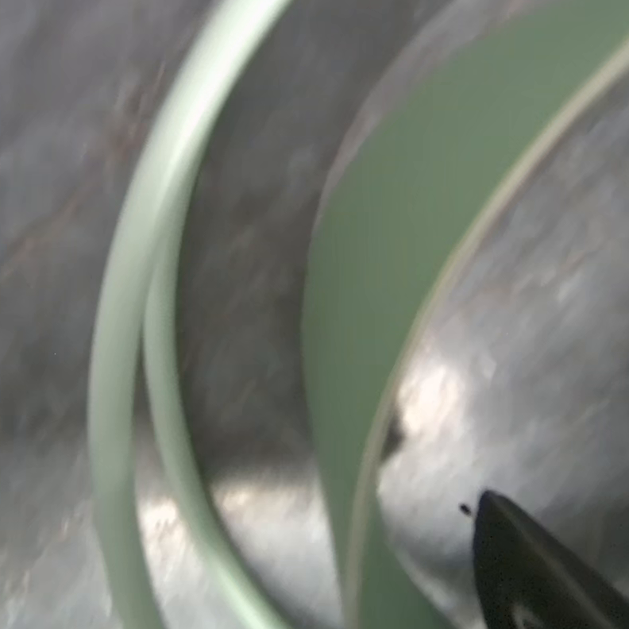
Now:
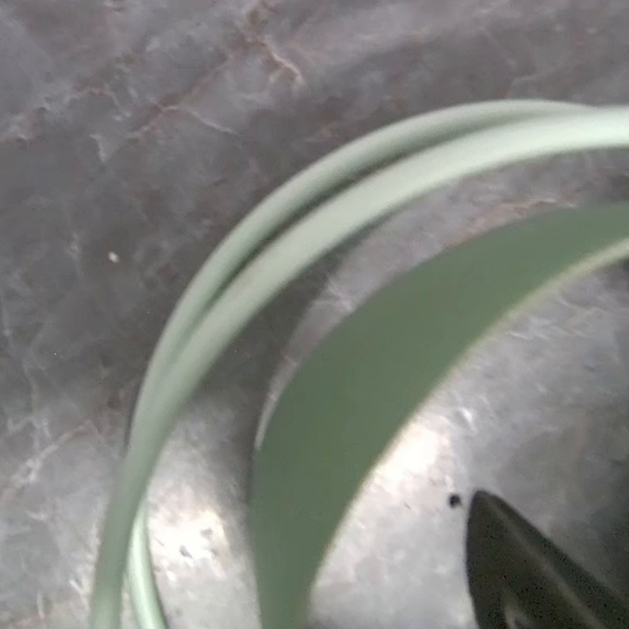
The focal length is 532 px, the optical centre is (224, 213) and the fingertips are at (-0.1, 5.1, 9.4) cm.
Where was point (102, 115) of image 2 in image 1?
out of view
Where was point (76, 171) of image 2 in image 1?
out of view
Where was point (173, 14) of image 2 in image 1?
[25, 119]
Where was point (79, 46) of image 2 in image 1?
out of view
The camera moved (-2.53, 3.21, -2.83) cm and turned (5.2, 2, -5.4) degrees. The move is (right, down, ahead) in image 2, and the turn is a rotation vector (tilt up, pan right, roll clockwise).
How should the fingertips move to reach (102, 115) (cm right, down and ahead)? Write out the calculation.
In image 1: out of view, so can't triangulate
Depth by eye: about 12.0 cm
Right of the camera = (x - centre x) * depth / focal length = (102 - 224) * 12.0 / 532 = -2.8 cm
Down from the camera = (y - centre y) * depth / focal length = (115 - 213) * 12.0 / 532 = -2.2 cm
Offset = (right, down, depth) - fingertips = (-2.8, -2.2, 12.0) - (-0.1, 5.1, 9.4) = (-2.7, -7.3, 2.6) cm
Would the fingertips close on that exact spot? no
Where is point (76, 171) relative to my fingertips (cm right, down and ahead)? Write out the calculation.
In image 1: out of view, so can't triangulate
Depth by eye: about 12.0 cm
Right of the camera = (x - centre x) * depth / focal length = (76 - 224) * 12.0 / 532 = -3.3 cm
Down from the camera = (y - centre y) * depth / focal length = (171 - 213) * 12.0 / 532 = -0.9 cm
Offset = (right, down, depth) - fingertips = (-3.3, -0.9, 12.0) - (-0.1, 5.1, 9.4) = (-3.2, -6.0, 2.6) cm
Would the fingertips close on that exact spot? no
